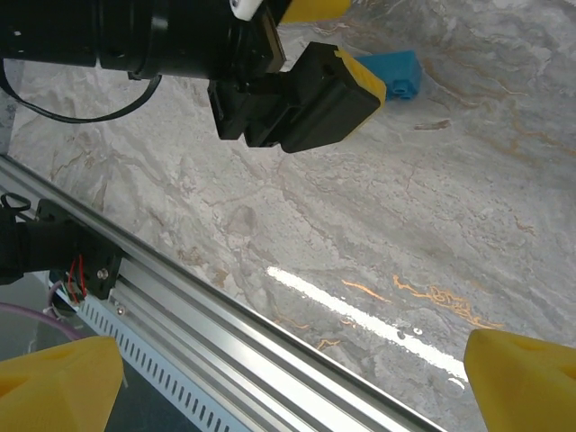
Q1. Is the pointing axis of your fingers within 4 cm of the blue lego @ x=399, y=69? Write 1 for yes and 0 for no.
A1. 0

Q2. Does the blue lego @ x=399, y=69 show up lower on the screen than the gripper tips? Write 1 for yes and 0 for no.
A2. 0.

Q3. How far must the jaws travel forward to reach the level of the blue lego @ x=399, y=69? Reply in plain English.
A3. Looks like 18.1 cm.

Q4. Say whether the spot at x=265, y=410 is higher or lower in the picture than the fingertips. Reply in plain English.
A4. In the picture, the spot at x=265, y=410 appears lower than the fingertips.

